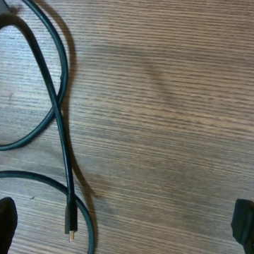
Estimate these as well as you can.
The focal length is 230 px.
* **required vertical TCP shift to the small plug at (x=72, y=227), wrist frame:** down: 7.9 cm
* **end effector lateral offset to the small plug at (x=72, y=227):** left: 4.5 cm
* **the small plug at (x=72, y=227) forward distance from tips along the gripper's axis:** 6.1 cm
